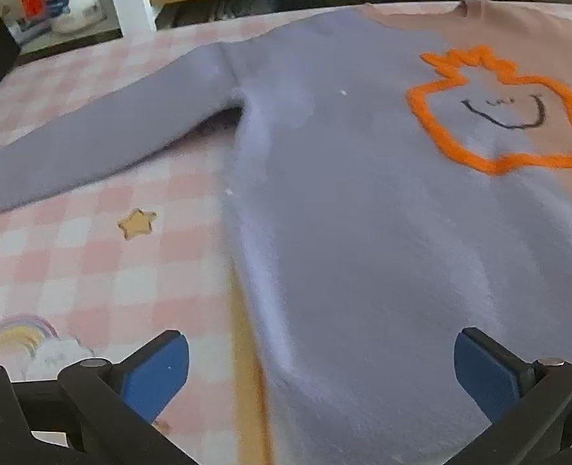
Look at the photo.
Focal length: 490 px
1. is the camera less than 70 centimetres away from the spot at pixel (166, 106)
yes
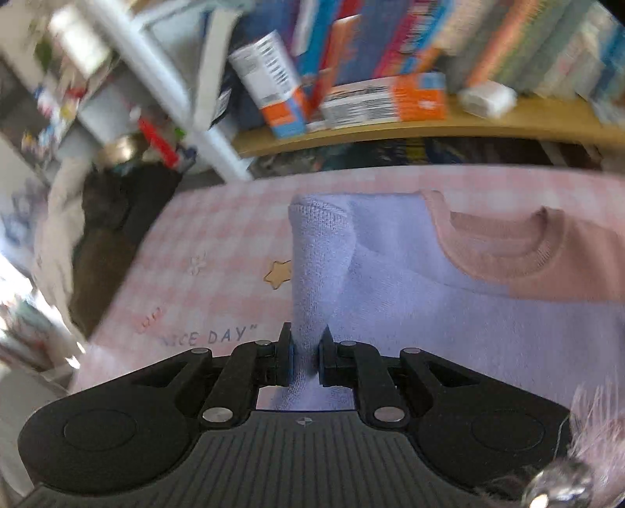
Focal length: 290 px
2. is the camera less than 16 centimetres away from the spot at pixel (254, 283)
no
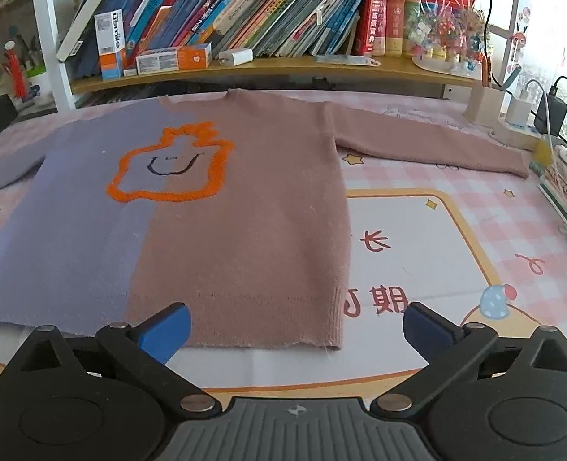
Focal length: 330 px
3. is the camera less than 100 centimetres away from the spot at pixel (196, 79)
yes
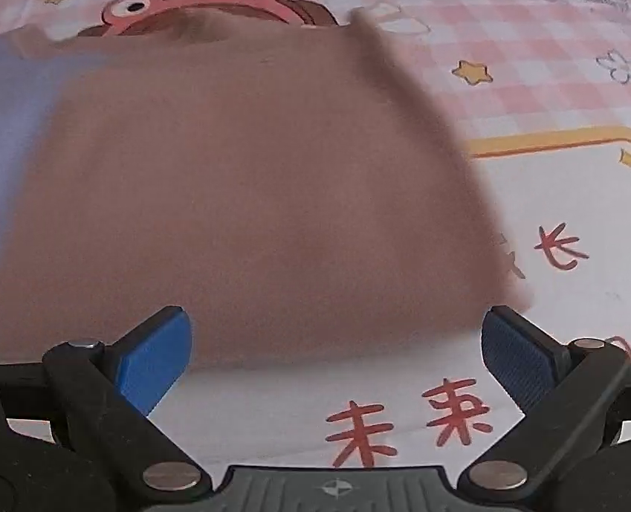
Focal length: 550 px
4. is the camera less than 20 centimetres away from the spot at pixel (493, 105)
no
